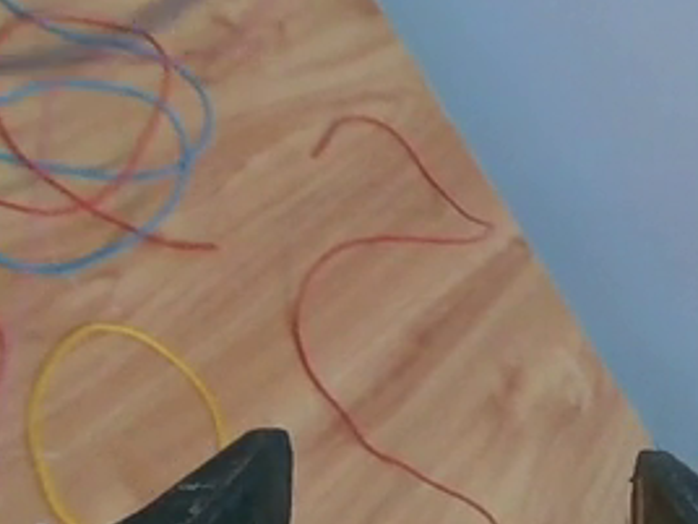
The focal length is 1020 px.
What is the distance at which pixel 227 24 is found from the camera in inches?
20.34

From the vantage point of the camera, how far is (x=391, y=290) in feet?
1.710

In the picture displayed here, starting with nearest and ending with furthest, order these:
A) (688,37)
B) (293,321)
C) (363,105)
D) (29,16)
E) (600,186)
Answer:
1. (29,16)
2. (293,321)
3. (363,105)
4. (688,37)
5. (600,186)

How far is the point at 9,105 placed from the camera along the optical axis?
402 mm

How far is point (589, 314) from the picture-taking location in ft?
2.356

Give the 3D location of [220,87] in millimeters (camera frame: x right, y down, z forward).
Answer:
(-59, -81, 493)

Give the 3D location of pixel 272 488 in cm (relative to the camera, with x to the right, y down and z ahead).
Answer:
(-1.0, 3.0, 13.3)

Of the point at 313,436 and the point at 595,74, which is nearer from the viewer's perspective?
the point at 313,436

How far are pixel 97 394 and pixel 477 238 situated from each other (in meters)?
0.288

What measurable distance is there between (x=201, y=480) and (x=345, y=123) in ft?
1.446

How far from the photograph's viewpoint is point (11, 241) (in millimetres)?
377

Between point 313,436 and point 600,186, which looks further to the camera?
point 600,186

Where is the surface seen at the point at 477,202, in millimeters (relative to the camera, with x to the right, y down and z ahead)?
(79, -36, 618)

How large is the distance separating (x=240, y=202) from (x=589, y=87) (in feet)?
0.951

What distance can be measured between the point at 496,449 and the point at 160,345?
0.676 ft

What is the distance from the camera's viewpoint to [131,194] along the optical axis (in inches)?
16.77

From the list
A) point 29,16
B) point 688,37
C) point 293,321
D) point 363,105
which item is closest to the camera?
point 29,16

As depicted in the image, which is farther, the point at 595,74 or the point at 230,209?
the point at 595,74

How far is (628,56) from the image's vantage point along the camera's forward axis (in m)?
0.637

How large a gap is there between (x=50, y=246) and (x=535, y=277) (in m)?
0.330

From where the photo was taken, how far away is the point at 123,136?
0.436m

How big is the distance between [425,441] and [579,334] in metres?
0.192

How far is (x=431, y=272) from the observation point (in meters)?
0.553
